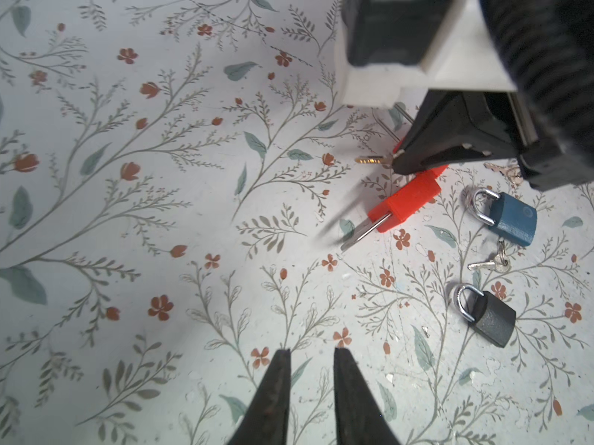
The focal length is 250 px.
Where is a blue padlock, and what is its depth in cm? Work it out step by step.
Location: (510, 220)
Endpoints: (492, 232), (512, 196)
Span in the image = √((512 - 492)² + (232 - 196)²) = 41 px
Real span ≈ 3.8 cm
Distance from the camera = focal length · real span / span in the image = 250 · 3.8 / 41 = 23.2 cm
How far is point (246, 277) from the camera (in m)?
0.194
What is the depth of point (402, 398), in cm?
18.7
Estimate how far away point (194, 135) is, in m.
0.218
